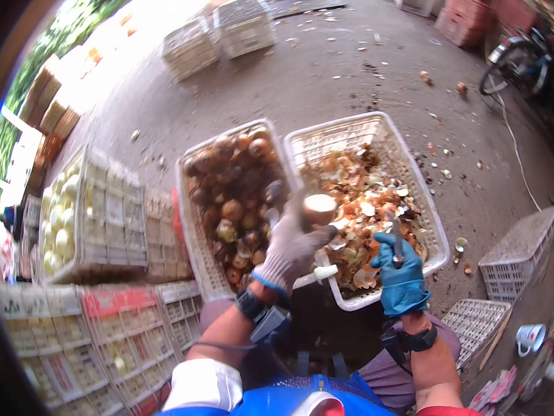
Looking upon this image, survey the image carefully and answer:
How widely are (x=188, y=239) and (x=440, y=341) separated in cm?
65.0

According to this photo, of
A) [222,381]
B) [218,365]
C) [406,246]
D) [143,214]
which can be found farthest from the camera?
[143,214]

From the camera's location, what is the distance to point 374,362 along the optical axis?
14.57 inches

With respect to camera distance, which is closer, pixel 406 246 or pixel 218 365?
pixel 218 365

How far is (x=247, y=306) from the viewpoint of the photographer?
0.29 metres

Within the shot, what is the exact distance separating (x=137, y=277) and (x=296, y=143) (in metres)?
0.66

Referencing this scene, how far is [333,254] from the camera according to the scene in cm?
51.5

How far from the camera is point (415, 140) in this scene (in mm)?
831

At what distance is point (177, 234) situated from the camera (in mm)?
809

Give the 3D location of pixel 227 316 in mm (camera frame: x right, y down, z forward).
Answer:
(-83, 165, 294)

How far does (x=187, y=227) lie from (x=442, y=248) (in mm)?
743

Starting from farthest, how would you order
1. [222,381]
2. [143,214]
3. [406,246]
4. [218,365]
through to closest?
1. [143,214]
2. [406,246]
3. [218,365]
4. [222,381]

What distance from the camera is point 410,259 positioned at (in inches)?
10.69

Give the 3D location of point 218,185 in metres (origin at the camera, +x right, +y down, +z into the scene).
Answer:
(-0.199, -0.076, 0.707)

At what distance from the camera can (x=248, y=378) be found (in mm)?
367

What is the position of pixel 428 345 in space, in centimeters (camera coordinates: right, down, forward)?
(22.6, 21.6, 21.5)

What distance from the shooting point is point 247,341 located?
27.3cm

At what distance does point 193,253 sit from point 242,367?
1.108 ft

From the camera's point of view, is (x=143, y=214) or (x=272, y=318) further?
(x=143, y=214)

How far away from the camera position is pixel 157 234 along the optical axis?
673mm

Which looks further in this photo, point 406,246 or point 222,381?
point 406,246

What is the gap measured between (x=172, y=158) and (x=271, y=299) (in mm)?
973

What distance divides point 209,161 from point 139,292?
1.480ft
